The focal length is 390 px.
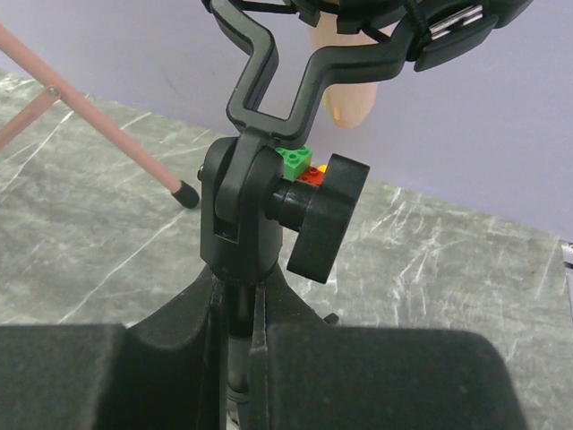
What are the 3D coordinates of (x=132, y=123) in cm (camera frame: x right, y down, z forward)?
(-18.6, -11.1, 45.8)

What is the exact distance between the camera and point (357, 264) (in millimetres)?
361

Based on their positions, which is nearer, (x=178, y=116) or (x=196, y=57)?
(x=196, y=57)

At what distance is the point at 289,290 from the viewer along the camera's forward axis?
0.10 metres

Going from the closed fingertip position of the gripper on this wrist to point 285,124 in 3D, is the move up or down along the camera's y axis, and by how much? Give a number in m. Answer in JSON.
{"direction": "up", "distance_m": 0.040}

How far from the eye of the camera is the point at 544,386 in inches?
12.13

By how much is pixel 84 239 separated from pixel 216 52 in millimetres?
226

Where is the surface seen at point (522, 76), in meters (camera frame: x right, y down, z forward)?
(0.188, -0.111, 0.320)

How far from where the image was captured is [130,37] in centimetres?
41.1

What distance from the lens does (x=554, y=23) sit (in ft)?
0.95

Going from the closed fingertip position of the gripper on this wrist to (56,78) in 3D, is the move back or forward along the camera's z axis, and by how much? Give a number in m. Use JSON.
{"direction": "forward", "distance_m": 0.125}

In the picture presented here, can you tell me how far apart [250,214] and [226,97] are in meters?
0.36

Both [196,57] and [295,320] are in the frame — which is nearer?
[295,320]

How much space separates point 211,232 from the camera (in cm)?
9.8

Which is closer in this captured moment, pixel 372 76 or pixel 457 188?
pixel 372 76

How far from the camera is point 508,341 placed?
0.33m

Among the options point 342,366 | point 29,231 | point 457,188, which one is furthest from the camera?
point 457,188

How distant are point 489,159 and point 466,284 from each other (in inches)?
4.78

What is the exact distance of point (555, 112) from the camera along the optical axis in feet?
1.09

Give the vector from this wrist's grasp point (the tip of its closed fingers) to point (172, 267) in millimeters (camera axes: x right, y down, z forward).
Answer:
(-86, 28, 190)

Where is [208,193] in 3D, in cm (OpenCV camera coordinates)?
(-2.0, -0.5, 9.5)

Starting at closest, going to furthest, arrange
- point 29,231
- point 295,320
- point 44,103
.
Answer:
point 295,320
point 44,103
point 29,231

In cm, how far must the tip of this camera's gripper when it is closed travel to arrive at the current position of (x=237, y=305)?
5.7

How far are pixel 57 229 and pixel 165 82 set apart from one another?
0.20 meters

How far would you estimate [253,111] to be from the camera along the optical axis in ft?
0.32

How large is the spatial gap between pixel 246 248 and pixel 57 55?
505 millimetres
